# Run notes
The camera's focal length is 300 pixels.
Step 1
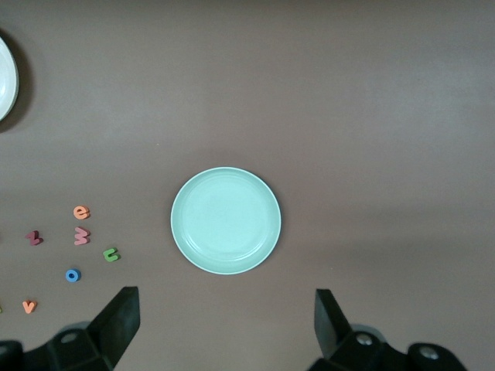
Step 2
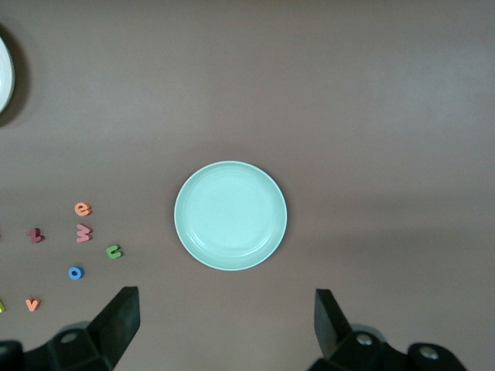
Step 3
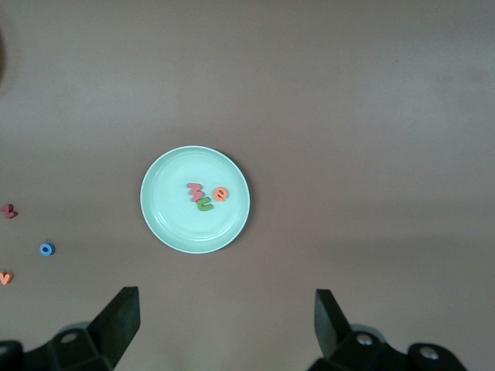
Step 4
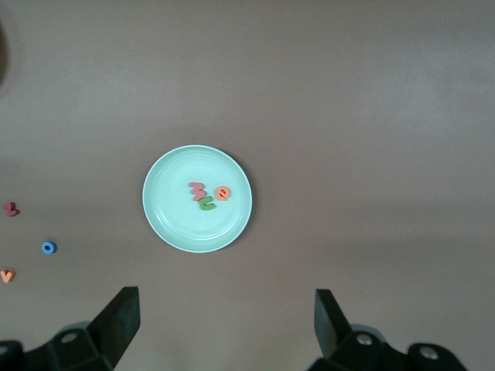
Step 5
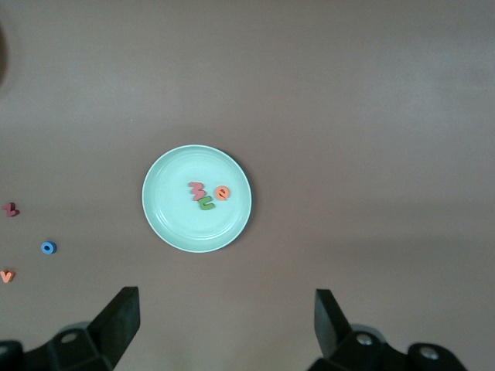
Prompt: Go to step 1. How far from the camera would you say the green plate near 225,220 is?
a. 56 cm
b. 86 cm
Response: a

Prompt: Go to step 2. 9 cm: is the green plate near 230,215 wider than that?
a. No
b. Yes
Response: b

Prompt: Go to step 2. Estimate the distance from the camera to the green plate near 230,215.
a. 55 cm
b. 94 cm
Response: a

